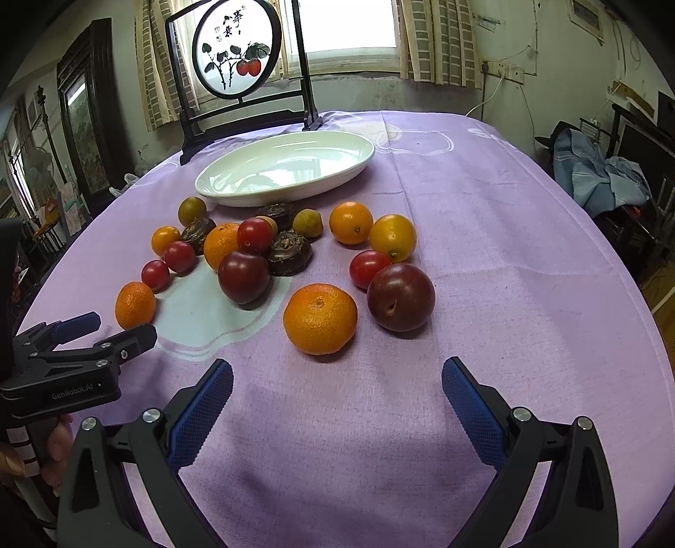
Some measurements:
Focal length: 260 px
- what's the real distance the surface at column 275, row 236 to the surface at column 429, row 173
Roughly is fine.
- 22 cm
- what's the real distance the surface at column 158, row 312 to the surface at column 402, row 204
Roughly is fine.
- 26 cm
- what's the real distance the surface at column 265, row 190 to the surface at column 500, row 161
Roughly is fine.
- 37 cm
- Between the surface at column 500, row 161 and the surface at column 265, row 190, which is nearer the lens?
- the surface at column 265, row 190
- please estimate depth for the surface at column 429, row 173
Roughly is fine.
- 31 cm
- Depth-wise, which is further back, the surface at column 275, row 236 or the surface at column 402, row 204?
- the surface at column 402, row 204
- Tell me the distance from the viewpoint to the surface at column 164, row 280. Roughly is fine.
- 21 cm
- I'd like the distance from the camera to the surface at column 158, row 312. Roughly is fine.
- 19 cm
